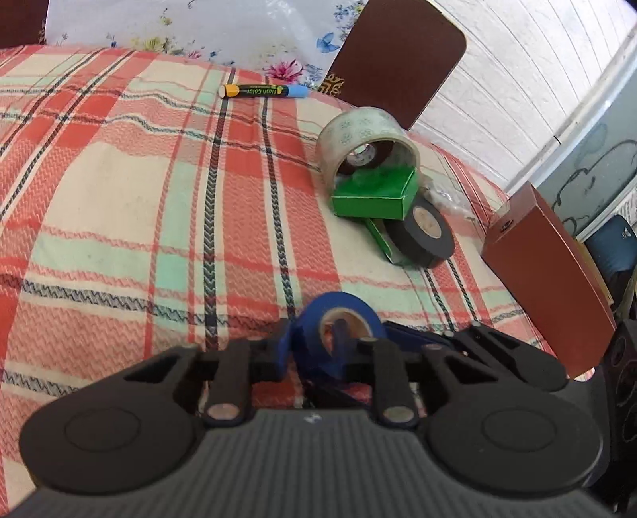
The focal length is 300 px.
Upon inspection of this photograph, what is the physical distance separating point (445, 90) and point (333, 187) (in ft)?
1.392

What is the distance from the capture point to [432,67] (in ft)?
1.328

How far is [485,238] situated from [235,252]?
1.215ft

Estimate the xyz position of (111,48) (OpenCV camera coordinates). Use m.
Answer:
(-0.271, -0.285, 0.260)

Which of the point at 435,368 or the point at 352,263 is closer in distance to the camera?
the point at 435,368

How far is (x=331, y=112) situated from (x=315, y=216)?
219 mm

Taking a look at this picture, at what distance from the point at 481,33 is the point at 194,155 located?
54.6cm

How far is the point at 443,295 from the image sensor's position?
0.253 meters

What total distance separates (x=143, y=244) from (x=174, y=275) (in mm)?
27

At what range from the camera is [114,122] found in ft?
0.603

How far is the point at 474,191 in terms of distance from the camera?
0.474 metres

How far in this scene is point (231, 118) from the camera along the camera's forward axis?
0.835 feet

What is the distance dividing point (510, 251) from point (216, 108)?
0.372 meters

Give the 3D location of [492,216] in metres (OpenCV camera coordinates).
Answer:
(0.309, -0.069, 0.435)

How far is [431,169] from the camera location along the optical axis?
0.415 metres

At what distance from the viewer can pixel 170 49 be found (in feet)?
1.014

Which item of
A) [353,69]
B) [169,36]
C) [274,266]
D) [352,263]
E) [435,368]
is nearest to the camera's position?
[435,368]

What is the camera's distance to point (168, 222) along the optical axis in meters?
0.163

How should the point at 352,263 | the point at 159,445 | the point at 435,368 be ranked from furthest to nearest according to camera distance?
1. the point at 352,263
2. the point at 435,368
3. the point at 159,445

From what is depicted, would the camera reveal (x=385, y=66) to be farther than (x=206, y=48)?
Yes

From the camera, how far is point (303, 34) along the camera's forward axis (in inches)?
13.28

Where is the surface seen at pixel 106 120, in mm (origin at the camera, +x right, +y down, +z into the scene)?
(-166, -111, 181)

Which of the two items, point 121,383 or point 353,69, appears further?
point 353,69
